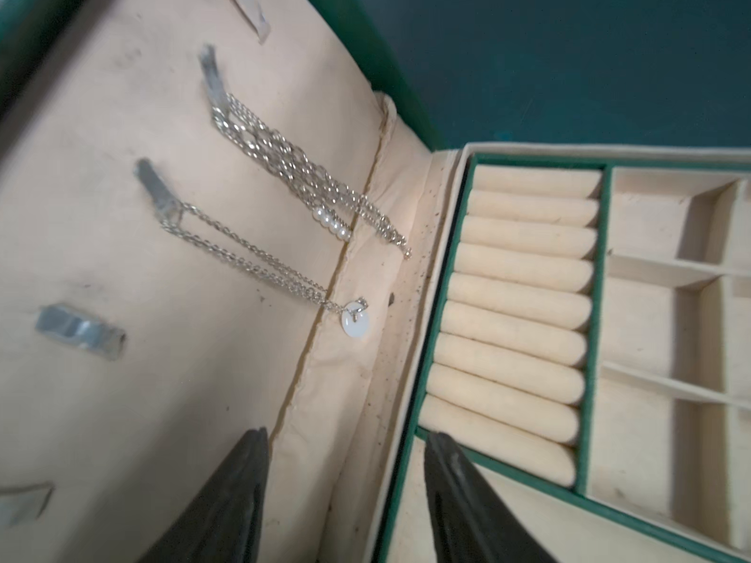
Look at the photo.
> pointing line of jaws within 3.2 cm of the small round tag at (x=354, y=326)
(yes/no)
yes
> Robot self-check: advance 10 cm in gripper direction; still short of the small round tag at (x=354, y=326)? (yes/no)
no
